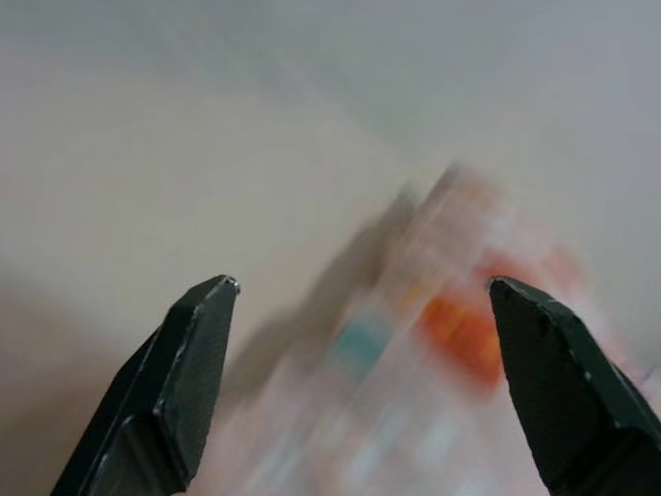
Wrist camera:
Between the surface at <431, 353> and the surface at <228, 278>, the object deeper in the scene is the surface at <431, 353>.
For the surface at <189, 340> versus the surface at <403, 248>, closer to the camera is the surface at <189, 340>.
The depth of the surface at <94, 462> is 6.0 cm.
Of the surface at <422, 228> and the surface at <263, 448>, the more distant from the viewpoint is the surface at <422, 228>.
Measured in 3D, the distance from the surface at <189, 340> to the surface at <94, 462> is 2.5 cm.
